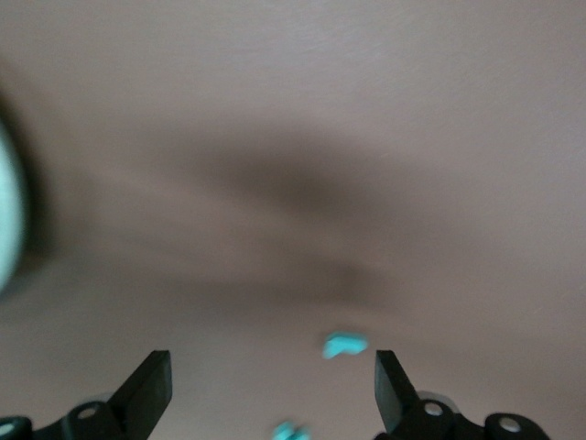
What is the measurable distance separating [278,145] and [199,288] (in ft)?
0.365

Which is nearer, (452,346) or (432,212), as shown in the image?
(432,212)

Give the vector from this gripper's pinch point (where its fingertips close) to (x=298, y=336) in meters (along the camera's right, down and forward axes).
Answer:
(0.012, 0.019, 0.090)

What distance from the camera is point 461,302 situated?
243 mm

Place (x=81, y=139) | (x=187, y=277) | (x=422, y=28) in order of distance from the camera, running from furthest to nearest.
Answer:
1. (x=187, y=277)
2. (x=81, y=139)
3. (x=422, y=28)

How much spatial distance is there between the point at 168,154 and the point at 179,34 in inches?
2.58

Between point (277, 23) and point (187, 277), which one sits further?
point (187, 277)

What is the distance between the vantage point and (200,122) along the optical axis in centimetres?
20.4

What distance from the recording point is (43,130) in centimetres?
20.7

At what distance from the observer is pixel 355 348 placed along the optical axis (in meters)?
0.254

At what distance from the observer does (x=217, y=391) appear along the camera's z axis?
0.274 meters

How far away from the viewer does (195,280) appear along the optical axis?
9.43 inches

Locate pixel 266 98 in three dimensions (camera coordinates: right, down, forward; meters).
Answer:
(-0.016, -0.071, 0.199)

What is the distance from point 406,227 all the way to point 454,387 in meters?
0.140

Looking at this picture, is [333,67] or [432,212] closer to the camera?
[333,67]

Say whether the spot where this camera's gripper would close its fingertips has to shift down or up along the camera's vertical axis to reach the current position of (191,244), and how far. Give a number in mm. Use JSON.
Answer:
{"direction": "up", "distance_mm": 49}

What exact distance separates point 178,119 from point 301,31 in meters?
0.084

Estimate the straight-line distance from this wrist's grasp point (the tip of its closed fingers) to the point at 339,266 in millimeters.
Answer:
87

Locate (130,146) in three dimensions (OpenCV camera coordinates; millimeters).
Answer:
(-98, -46, 209)

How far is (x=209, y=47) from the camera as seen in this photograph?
0.191m

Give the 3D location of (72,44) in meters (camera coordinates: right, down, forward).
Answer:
(-0.121, -0.098, 0.191)

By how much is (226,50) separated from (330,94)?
61 millimetres

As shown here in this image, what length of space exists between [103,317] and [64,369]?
0.203ft

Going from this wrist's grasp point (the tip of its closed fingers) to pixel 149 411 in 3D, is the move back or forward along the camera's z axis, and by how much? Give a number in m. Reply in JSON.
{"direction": "back", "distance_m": 0.035}

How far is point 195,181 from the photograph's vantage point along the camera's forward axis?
0.710 ft

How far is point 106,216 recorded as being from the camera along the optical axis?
0.738 feet

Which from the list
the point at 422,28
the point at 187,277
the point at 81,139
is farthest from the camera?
the point at 187,277
